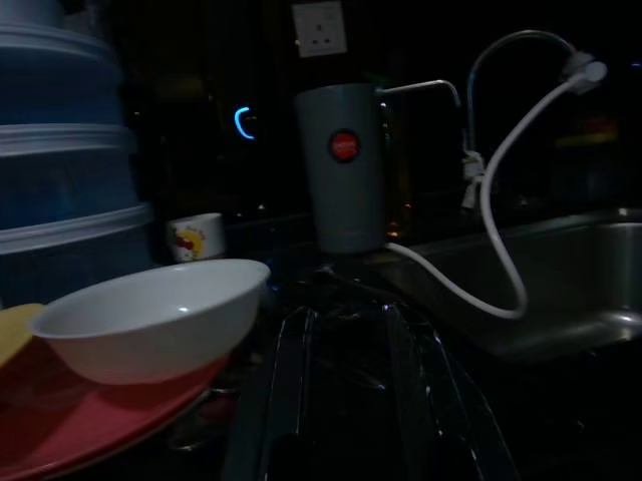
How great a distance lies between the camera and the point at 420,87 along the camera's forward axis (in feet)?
1.90

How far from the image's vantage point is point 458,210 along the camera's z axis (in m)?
0.75

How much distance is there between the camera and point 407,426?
77mm

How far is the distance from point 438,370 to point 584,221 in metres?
0.77

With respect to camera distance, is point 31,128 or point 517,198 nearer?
point 31,128

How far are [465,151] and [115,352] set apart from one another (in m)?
0.65

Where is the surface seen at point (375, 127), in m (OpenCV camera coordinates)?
(0.073, -0.166, 0.601)

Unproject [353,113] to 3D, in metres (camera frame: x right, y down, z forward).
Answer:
(0.039, -0.180, 0.579)

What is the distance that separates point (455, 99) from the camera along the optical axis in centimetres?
56.3

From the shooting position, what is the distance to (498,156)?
590mm

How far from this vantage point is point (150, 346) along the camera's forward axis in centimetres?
23.4

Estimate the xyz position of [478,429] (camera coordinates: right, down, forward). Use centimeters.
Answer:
(2.5, 3.2, 6.8)

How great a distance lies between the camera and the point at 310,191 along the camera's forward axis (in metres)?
0.63

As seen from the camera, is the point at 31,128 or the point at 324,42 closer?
the point at 31,128

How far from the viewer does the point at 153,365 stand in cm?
24.0

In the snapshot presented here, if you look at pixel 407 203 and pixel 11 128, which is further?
pixel 407 203

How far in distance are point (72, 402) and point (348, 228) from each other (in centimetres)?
41.6

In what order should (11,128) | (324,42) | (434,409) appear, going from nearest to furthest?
1. (434,409)
2. (11,128)
3. (324,42)

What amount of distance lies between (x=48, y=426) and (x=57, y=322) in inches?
2.72

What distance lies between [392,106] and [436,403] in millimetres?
603

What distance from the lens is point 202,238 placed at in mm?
604

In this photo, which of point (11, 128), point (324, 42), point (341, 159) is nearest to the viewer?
point (11, 128)

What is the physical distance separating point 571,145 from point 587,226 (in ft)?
0.52
